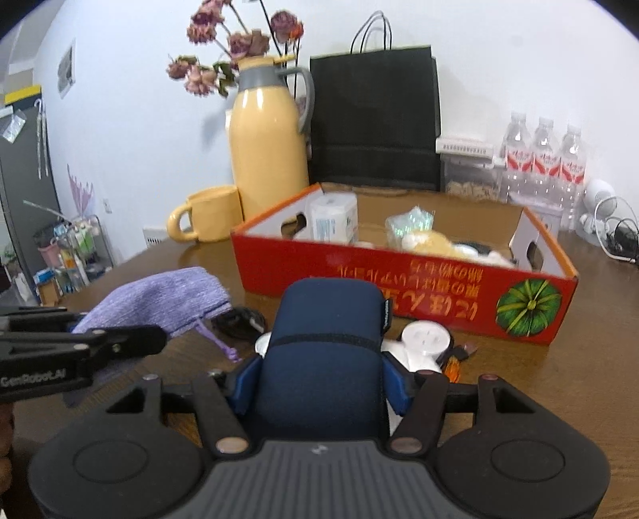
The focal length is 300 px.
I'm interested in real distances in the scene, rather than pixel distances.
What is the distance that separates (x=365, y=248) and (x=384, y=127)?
37.4 cm

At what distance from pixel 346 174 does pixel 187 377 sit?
0.488 m

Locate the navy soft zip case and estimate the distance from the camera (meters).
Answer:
[326,343], 0.129 meters

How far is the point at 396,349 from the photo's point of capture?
0.216 m

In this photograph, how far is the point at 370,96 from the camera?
468mm

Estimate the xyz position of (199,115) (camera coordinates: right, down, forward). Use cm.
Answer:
(-38.4, -54.8, 77.4)

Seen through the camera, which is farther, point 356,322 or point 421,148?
point 421,148

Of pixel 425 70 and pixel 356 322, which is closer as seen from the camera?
pixel 356 322

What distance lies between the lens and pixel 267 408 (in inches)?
4.27

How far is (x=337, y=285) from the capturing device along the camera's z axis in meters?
0.163

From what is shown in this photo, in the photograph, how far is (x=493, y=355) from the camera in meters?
0.214

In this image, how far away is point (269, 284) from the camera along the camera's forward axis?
12.09 inches

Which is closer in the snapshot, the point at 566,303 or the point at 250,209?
the point at 566,303

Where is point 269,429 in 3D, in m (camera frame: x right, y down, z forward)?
(-0.019, 0.054, 0.103)

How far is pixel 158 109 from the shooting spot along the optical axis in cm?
82.9

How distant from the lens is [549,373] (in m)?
0.185

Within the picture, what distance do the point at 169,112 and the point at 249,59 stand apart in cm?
63.0

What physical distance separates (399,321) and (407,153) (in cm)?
36.5
